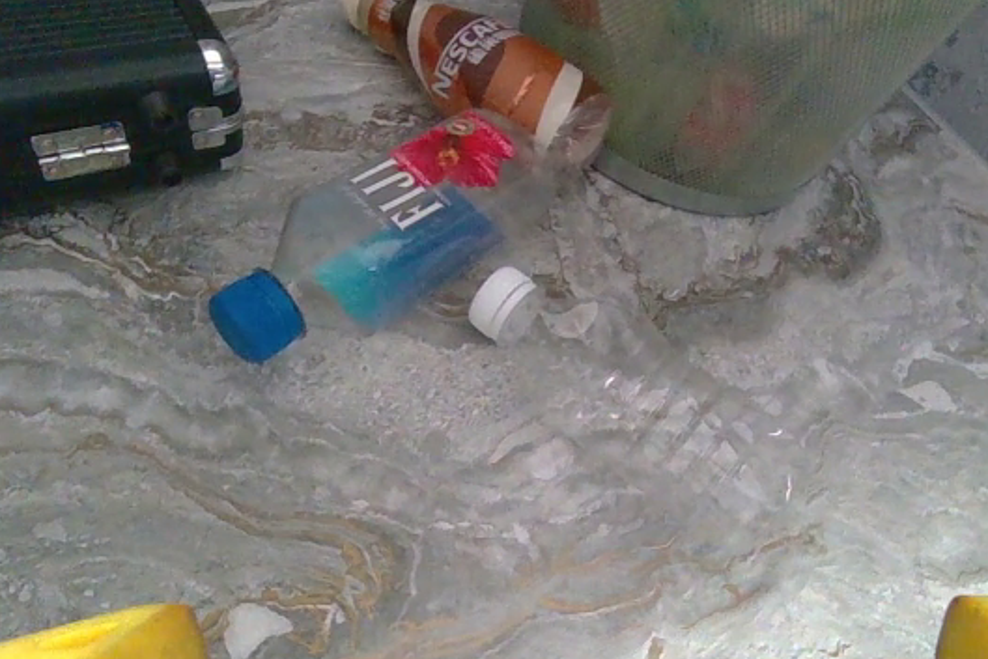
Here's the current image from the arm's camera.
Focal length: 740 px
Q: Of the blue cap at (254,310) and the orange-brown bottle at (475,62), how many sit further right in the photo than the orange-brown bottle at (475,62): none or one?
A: none
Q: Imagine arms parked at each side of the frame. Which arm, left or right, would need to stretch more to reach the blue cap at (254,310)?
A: right
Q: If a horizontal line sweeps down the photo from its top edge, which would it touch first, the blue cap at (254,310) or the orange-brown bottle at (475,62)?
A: the orange-brown bottle
